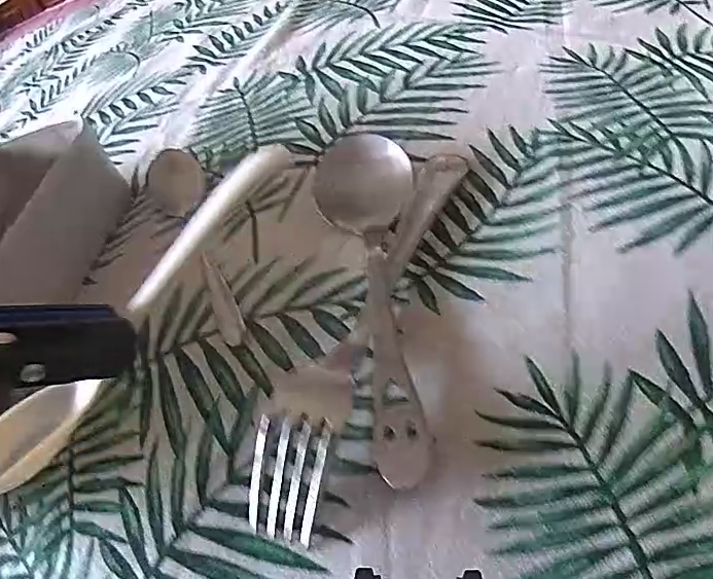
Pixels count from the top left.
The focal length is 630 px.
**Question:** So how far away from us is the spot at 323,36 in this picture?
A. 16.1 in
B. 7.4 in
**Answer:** A

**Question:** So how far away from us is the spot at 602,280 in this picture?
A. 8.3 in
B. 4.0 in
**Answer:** A

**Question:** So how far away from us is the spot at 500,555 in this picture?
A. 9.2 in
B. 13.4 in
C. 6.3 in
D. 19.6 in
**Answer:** C

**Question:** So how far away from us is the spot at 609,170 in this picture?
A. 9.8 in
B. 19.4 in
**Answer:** A

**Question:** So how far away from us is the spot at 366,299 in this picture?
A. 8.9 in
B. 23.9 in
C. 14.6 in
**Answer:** A

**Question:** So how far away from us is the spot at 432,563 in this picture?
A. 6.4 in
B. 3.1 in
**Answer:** A

